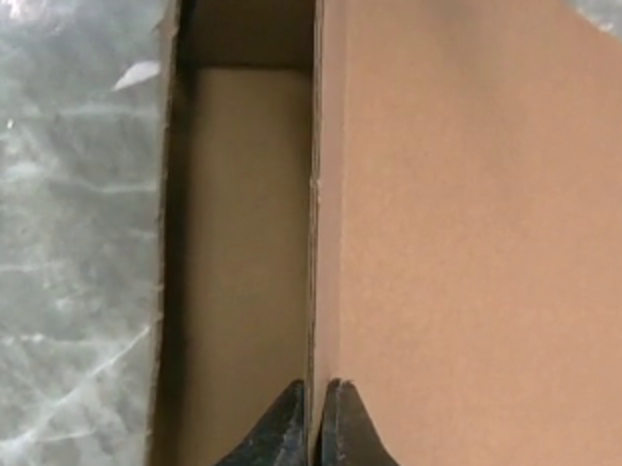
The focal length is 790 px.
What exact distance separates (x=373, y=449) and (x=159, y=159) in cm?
20.7

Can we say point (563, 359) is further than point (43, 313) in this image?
No

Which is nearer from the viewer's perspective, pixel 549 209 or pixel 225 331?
pixel 549 209

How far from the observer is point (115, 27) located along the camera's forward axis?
0.29 metres

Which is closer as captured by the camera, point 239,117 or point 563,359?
point 563,359

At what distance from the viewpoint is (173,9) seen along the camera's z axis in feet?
0.85

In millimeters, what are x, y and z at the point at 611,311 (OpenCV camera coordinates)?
(102, 26, 261)

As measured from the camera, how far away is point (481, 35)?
0.22 meters

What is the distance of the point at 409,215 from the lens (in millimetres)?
194

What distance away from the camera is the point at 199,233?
0.928 ft

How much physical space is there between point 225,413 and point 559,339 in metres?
0.11

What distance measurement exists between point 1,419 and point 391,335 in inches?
5.97

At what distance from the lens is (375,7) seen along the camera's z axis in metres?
0.19

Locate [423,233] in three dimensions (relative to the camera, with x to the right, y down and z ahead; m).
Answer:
(0.028, 0.000, 0.197)

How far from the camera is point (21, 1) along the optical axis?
28.5 cm

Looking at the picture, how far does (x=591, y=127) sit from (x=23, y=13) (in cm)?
19.9

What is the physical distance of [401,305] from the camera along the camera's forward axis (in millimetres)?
188

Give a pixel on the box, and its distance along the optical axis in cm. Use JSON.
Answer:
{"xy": [493, 229], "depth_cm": 21.8}
